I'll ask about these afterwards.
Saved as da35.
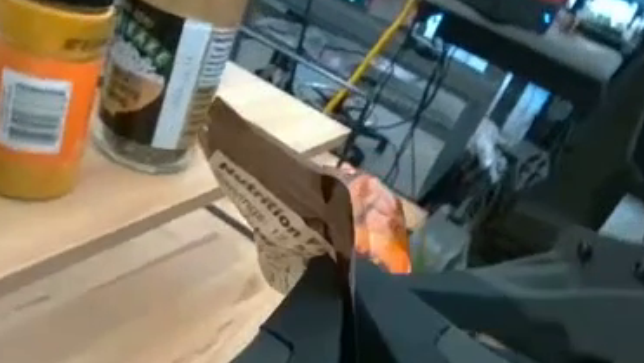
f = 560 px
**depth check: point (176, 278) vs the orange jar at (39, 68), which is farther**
Point (176, 278) sits farther back.

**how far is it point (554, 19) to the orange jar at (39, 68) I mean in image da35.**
About 85 cm, straight-line.

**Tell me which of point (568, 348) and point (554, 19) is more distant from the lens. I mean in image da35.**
Point (554, 19) is more distant.

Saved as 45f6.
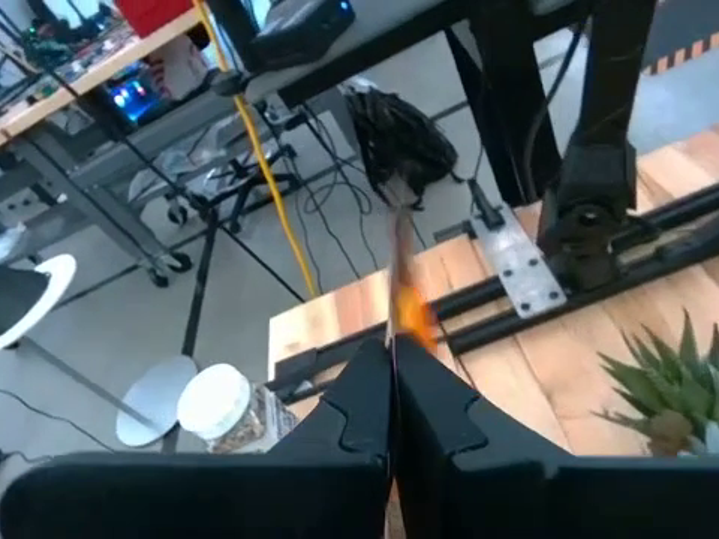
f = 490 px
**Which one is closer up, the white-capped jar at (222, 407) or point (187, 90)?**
The white-capped jar at (222, 407) is nearer the lens.

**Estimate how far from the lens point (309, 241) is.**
Roughly 217 cm.

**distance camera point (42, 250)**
About 327 cm from the camera.

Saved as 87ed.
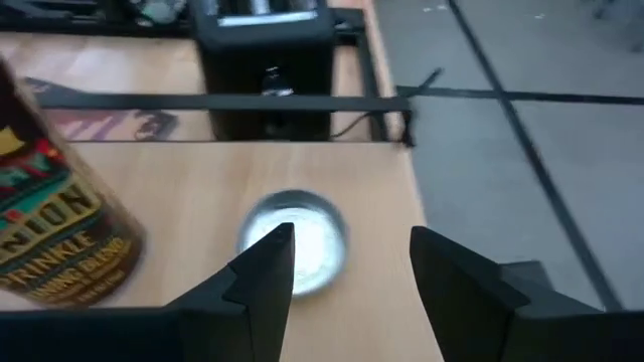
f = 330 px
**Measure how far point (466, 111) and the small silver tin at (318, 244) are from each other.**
Best guess: 166 cm.

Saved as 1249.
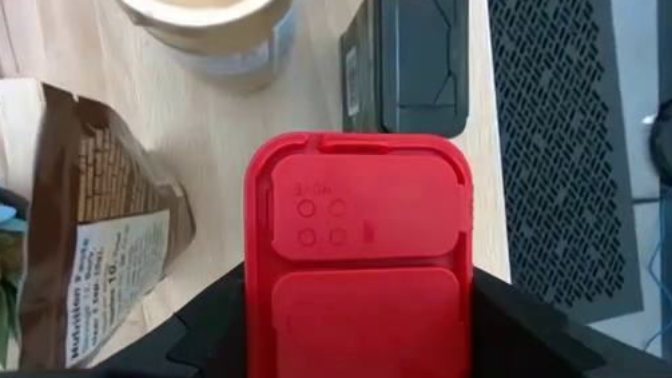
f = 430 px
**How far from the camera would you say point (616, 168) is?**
It's roughly 61 cm from the lens.

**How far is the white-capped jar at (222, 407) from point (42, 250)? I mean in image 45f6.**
Approximately 367 cm.

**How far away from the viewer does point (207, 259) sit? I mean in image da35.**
Maybe 50 cm.

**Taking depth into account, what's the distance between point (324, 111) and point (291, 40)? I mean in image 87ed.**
10 cm or so.

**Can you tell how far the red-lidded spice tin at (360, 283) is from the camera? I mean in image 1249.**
The depth is 8 cm.

